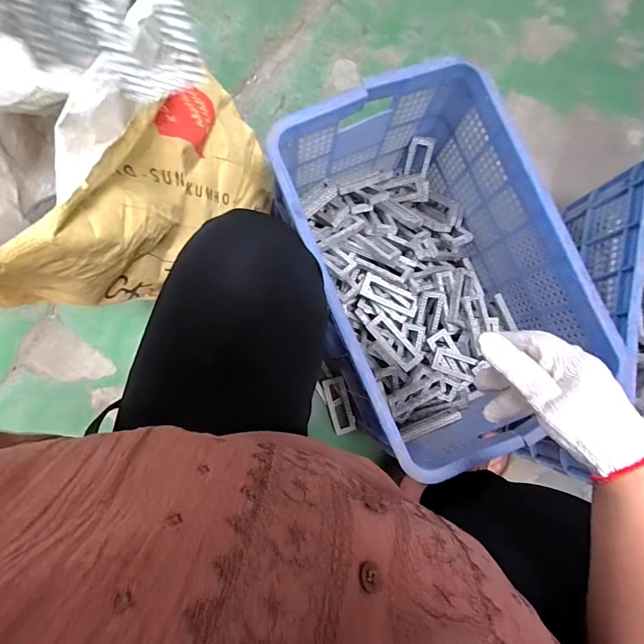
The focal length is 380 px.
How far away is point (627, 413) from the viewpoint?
0.970 feet

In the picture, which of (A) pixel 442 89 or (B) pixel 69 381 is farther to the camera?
(B) pixel 69 381

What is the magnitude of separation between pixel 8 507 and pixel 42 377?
2.318 feet

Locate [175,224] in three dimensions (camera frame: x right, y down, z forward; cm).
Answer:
(-16.9, -11.3, 44.1)

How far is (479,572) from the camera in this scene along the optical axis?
0.683 ft

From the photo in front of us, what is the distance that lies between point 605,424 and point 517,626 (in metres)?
0.172

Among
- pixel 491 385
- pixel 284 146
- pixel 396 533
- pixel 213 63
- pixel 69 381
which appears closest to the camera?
pixel 396 533

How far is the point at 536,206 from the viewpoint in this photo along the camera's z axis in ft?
1.807

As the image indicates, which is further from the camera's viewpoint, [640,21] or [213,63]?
[640,21]

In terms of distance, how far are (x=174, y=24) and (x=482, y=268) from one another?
661 millimetres

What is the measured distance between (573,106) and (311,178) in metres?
0.663

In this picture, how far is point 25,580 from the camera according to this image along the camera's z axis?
11.2 centimetres

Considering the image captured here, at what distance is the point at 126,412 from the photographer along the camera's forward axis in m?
0.355

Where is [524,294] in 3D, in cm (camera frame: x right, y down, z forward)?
(34.1, -4.5, 65.0)

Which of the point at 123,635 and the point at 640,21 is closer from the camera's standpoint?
the point at 123,635

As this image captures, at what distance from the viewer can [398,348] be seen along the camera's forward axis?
0.724 meters

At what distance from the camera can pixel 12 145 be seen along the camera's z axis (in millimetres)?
500

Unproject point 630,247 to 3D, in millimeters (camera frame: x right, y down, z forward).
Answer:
(448, -108, 563)

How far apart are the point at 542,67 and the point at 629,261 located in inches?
23.25

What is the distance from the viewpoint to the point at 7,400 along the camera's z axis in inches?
27.92

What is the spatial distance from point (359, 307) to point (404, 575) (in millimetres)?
584

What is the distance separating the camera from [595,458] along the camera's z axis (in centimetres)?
28.5

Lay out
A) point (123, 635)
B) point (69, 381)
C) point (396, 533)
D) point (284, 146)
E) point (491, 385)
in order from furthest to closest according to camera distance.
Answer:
point (69, 381) → point (284, 146) → point (491, 385) → point (396, 533) → point (123, 635)
